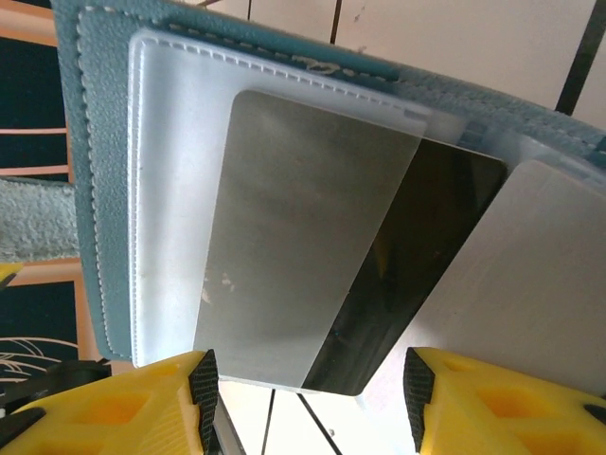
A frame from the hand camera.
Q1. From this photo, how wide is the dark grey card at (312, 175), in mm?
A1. Something like 38 mm.

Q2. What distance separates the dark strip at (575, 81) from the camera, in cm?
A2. About 8.1 cm from the camera.

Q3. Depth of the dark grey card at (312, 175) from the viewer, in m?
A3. Roughly 0.080 m.

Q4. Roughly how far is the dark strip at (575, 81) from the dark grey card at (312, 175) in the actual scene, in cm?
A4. About 6.1 cm, straight-line.

